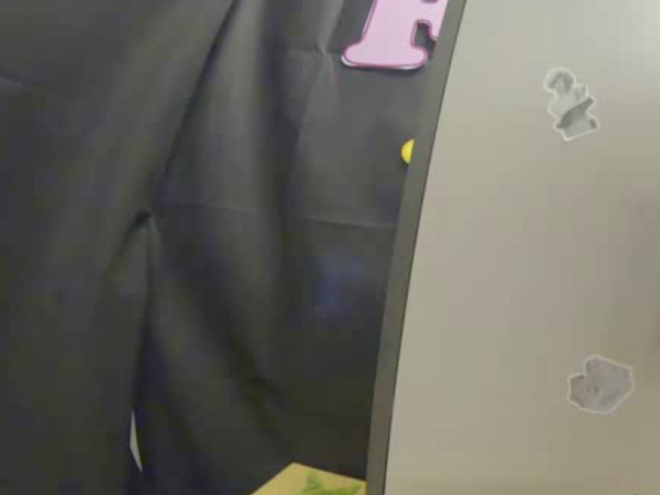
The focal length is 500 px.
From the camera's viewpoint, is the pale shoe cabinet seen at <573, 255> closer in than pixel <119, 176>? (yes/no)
yes

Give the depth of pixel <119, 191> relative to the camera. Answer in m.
Looks like 0.950 m.

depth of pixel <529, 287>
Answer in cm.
Roughly 32.9 cm.

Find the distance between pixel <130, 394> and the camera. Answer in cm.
Depth: 96.3 cm.

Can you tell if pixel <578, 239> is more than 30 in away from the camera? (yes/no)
no

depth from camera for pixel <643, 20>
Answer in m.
Somewhere near 0.290 m.

